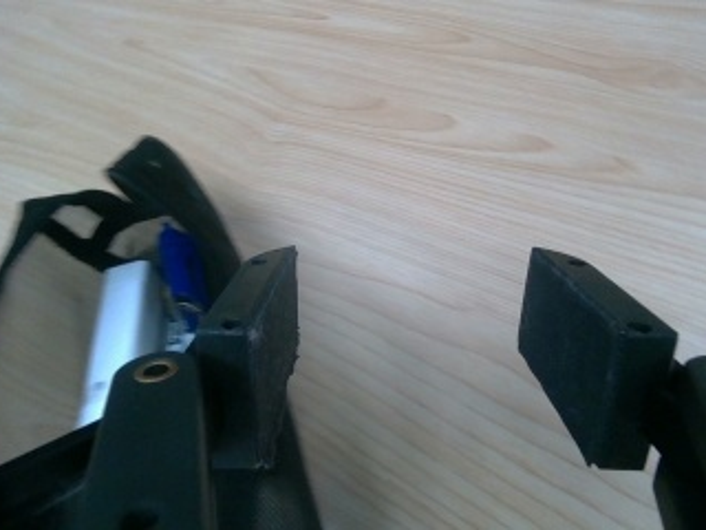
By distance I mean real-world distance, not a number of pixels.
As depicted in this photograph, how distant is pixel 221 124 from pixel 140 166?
0.110 m

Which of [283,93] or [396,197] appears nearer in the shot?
[396,197]

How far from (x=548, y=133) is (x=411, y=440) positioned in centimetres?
15.8

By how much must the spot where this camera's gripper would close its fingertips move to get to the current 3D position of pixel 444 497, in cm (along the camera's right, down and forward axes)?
(2.1, 7.5, 5.4)

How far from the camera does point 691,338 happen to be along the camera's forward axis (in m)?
0.173

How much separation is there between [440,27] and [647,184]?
154mm

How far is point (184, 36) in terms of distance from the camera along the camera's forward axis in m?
0.339

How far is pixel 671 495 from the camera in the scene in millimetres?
67

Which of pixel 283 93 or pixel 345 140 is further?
pixel 283 93

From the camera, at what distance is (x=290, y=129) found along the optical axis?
27.0 centimetres

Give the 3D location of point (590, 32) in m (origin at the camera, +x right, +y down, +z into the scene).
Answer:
(0.130, -0.128, 0.258)

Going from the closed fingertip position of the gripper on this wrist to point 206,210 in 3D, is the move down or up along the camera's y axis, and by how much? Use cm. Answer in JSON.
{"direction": "up", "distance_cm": 2.7}

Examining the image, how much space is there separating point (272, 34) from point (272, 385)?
0.293 m

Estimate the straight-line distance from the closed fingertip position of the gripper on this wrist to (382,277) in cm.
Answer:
10.1

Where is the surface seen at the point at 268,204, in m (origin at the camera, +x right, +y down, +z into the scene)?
(-0.043, -0.031, 0.247)

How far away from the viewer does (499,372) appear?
0.182 metres

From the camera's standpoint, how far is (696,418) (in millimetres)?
63

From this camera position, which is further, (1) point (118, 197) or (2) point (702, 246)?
(1) point (118, 197)

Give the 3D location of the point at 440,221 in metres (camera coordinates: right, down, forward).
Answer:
(0.040, -0.020, 0.220)

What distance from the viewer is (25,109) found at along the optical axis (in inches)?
13.26

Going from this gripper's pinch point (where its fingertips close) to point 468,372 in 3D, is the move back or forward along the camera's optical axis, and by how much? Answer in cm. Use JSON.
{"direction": "forward", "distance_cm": 7.3}

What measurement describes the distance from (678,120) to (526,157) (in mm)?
72

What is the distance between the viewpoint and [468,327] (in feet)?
0.635

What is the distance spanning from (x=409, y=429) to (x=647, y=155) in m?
0.162

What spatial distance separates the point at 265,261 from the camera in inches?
4.00

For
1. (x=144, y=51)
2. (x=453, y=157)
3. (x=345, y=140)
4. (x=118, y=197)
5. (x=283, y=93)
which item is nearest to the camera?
(x=118, y=197)

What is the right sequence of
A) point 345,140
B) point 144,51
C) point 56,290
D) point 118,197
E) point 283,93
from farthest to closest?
point 144,51
point 283,93
point 345,140
point 118,197
point 56,290
